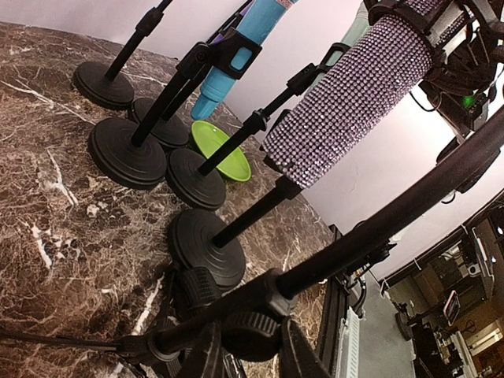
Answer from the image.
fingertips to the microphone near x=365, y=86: 4.6 inches
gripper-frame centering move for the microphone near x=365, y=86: 2.1 inches to the right; 3.4 inches up
